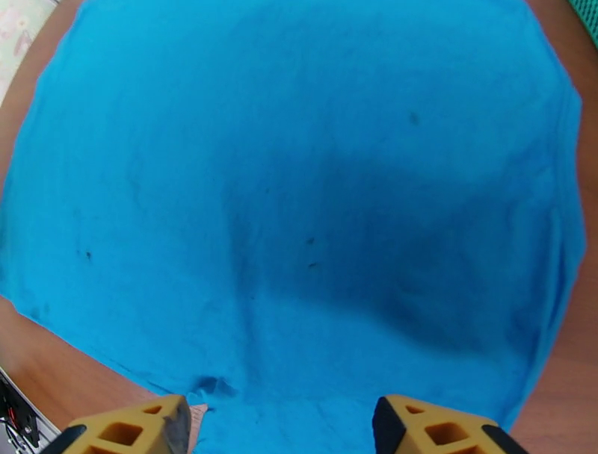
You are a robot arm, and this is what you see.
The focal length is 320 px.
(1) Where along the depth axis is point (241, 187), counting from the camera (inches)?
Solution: Roughly 7.9 in from the viewpoint.
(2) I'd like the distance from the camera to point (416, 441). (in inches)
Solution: 2.4 in, roughly.
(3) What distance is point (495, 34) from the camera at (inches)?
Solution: The camera is 6.5 in from point (495, 34).
